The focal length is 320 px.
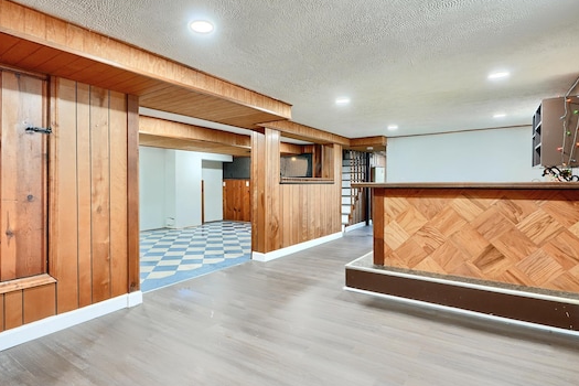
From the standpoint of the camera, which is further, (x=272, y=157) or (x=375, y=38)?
(x=272, y=157)

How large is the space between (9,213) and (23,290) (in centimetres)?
60

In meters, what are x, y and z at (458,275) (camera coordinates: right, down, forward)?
(1.59, 0.78, 3.18)

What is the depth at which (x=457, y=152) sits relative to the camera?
685 cm

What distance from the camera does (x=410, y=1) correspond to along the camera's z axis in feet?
6.30

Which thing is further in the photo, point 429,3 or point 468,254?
point 468,254

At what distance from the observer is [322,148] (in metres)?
7.15

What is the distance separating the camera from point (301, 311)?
3.03 metres

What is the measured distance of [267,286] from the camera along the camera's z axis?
377 cm

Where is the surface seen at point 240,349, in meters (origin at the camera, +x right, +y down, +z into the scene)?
(-0.36, 1.13, 2.31)

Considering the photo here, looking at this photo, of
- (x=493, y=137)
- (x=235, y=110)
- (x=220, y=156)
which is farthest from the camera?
(x=220, y=156)

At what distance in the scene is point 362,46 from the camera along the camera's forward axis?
254 centimetres

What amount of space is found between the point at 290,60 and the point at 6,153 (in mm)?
2360

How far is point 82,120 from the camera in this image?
8.56 feet

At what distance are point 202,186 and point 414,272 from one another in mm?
7256

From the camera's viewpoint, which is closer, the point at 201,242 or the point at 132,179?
the point at 132,179

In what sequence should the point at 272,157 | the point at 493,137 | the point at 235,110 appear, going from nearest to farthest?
the point at 235,110 < the point at 272,157 < the point at 493,137

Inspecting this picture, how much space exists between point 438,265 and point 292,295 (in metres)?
1.50

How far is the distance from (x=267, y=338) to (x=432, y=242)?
6.16ft

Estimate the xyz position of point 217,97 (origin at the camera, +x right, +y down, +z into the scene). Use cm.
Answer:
(-75, -99, 320)

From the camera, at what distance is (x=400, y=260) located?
3435mm

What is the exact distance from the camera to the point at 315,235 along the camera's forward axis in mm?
6325

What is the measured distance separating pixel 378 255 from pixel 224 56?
2539 millimetres
